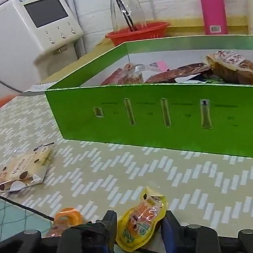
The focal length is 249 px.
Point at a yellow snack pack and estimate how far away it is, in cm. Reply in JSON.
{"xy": [141, 221], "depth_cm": 13.6}
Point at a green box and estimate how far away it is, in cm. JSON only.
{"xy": [186, 118], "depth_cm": 21.5}
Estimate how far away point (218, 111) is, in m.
0.196
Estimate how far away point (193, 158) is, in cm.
22.6
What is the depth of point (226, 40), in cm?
33.7
